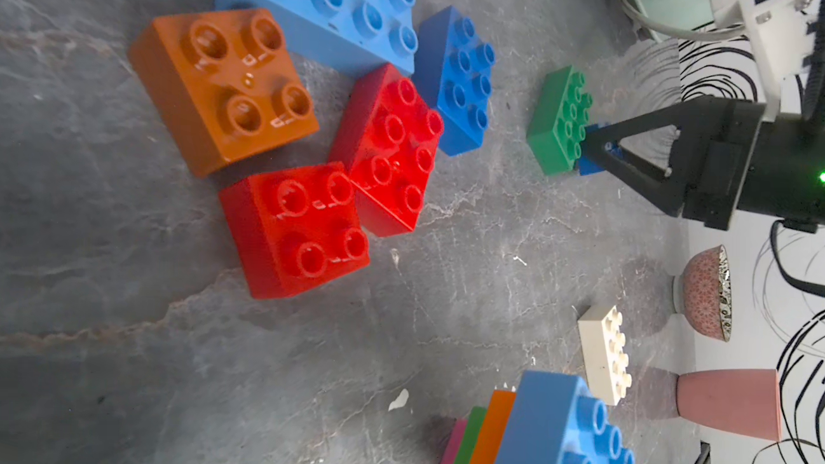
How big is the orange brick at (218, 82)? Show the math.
Physical size ≈ 3.6 cm
Endpoints: (157, 109), (287, 52)
Apparent size = sqrt((287 - 157)^2 + (109 - 52)^2) = 142 px
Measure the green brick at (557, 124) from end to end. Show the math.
Physical size ≈ 7.0 cm
Endpoints: (545, 173), (573, 67)
Apparent size = sqrt((573 - 545)^2 + (173 - 67)^2) = 110 px
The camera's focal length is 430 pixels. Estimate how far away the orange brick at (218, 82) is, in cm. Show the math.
Depth = focal length * physical size / apparent size = 430 * 3.6 / 142 = 10.9 cm
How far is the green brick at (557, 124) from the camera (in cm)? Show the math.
Depth = focal length * physical size / apparent size = 430 * 7.0 / 110 = 27.4 cm
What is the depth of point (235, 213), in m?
0.118
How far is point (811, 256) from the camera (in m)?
0.629
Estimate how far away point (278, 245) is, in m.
0.115
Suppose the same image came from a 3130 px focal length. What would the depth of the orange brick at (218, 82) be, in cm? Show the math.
Depth = focal length * physical size / apparent size = 3130 * 3.6 / 142 = 79.4 cm
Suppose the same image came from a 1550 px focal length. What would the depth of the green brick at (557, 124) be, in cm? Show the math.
Depth = focal length * physical size / apparent size = 1550 * 7.0 / 110 = 98.6 cm
